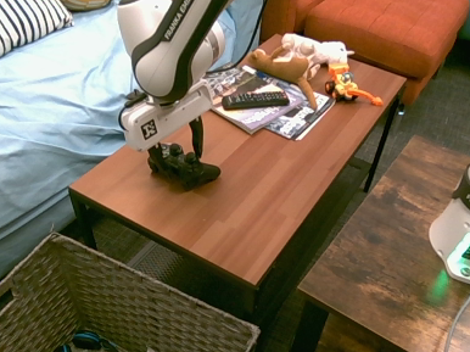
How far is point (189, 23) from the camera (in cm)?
65.5
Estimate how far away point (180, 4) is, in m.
0.643
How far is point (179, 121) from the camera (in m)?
0.930
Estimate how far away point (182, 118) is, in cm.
93.2
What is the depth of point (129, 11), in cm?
76.3
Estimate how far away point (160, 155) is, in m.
0.938
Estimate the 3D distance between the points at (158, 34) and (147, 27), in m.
0.112
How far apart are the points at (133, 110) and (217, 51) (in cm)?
19.1
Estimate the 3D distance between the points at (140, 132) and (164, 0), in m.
0.227
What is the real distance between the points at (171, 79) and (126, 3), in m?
0.167
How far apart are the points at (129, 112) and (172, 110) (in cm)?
8.8
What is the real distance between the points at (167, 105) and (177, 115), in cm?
4.1
